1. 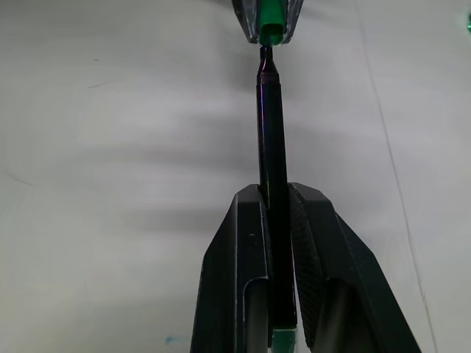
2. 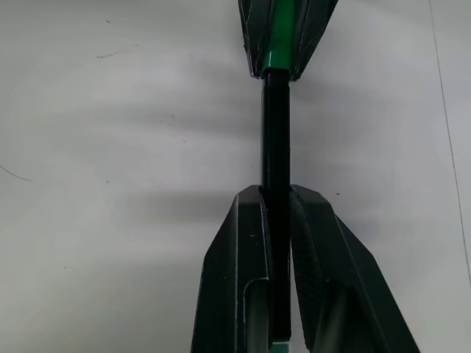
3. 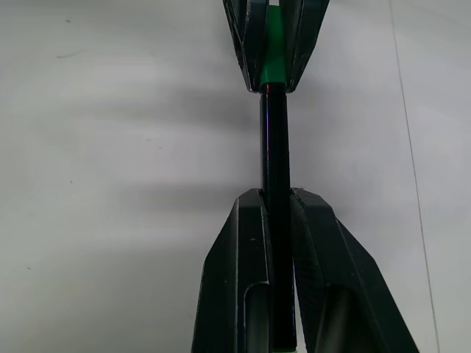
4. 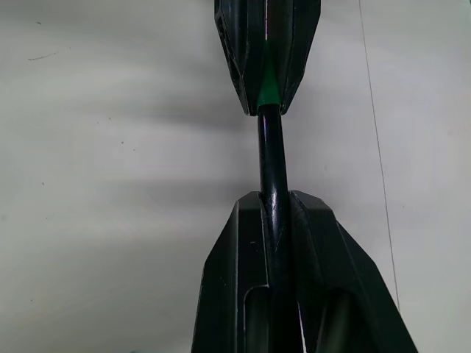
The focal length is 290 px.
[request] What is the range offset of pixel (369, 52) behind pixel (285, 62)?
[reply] 19.0 cm
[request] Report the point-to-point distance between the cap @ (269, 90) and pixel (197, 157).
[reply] 9.5 cm
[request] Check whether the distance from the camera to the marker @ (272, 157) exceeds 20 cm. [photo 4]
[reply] nope
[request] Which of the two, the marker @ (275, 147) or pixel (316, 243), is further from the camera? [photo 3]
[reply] the marker @ (275, 147)
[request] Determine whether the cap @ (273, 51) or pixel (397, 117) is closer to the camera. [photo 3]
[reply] the cap @ (273, 51)
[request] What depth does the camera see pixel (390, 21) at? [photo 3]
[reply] 25.5 cm
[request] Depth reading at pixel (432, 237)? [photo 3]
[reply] 23.2 cm
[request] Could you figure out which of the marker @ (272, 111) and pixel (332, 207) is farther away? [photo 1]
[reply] the marker @ (272, 111)
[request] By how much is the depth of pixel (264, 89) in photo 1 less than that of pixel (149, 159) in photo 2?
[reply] 5.1 cm
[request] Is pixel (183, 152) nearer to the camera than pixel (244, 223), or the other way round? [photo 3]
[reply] pixel (244, 223)
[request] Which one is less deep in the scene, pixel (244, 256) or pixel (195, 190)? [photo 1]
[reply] pixel (244, 256)
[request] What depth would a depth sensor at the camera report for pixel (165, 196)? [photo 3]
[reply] 16.3 cm
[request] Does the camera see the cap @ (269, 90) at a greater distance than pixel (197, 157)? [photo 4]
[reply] nope
